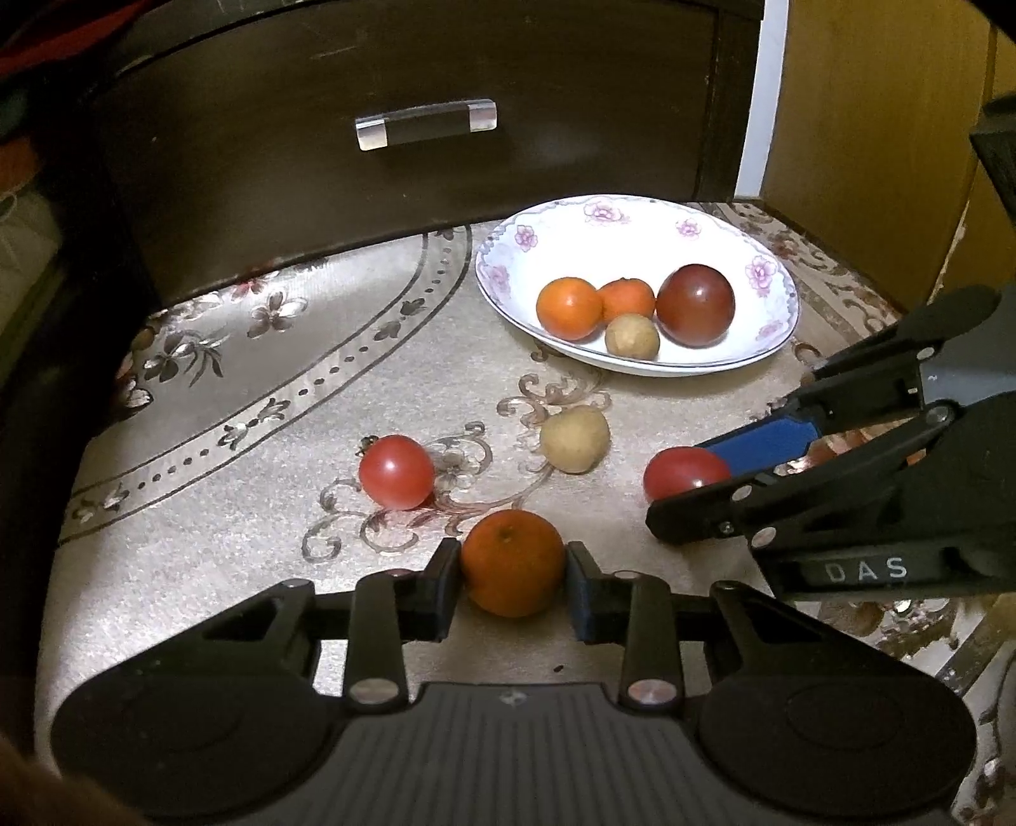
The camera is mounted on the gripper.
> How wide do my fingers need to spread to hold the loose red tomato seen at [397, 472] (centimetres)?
2.9 centimetres
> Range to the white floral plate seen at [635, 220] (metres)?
0.290 metres
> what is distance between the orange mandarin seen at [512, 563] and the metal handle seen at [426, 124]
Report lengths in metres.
0.259 metres
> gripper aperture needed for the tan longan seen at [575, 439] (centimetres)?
2.8 centimetres
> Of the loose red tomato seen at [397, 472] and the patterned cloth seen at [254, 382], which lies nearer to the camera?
the loose red tomato
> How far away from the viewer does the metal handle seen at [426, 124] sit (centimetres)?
24.1 centimetres
